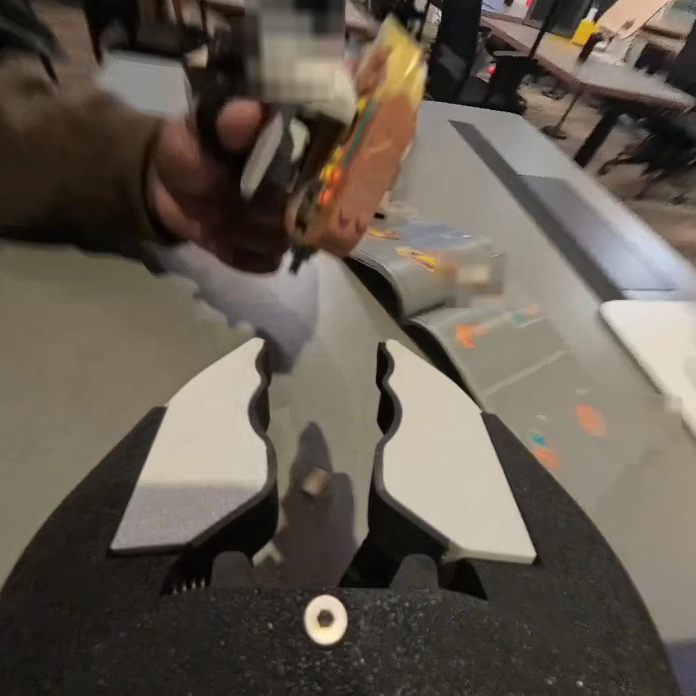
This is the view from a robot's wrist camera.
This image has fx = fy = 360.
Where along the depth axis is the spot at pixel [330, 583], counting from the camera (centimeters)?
Approximately 18.4 cm
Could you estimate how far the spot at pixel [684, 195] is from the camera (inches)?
Approximately 128.3 in
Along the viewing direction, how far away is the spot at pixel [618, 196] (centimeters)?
Approximately 299.6 cm
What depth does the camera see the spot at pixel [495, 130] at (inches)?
Approximately 27.5 in
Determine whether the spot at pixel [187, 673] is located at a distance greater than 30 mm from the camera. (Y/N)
Y
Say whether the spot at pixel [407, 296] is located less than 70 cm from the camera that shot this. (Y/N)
Y
